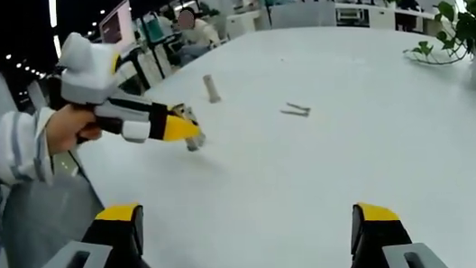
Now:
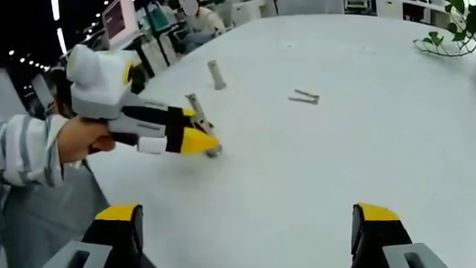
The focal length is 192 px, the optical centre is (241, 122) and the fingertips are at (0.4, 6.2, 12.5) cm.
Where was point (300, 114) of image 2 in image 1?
[293, 126]
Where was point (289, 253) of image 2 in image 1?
[285, 256]
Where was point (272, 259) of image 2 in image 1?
[268, 261]
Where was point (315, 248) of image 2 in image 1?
[311, 251]
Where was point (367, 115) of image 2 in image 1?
[357, 124]
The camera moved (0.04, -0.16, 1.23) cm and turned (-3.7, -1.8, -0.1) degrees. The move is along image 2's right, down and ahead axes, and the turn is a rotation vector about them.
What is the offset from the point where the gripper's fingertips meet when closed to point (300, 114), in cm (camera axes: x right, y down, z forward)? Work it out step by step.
In image 1: (293, 126)
Lens distortion: small
Corrected for the turn = (293, 126) rotated by (3.7, 1.8, 0.1) degrees = (300, 114)
Shift in x = 300 − 300 = 0 px, too small to triangulate
Depth by eye ≈ 28.3 cm
Right of the camera ≈ 9.0 cm
Down from the camera ≈ -1.2 cm
Offset = (right, down, depth) − fingertips = (9.0, -1.2, 28.3) − (0.4, 6.2, 12.5) = (8.6, -7.4, 15.8) cm
Is that point where the fingertips would close? no
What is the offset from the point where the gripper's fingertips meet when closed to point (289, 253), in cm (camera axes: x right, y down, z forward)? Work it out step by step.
In image 1: (285, 256)
Lens distortion: too large to triangulate
Depth by eye ≈ 13.9 cm
Right of the camera ≈ 4.3 cm
Down from the camera ≈ 11.7 cm
Offset = (right, down, depth) − fingertips = (4.3, 11.7, 13.9) − (0.4, 6.2, 12.5) = (3.9, 5.5, 1.4) cm
Is that point where the fingertips would close? no
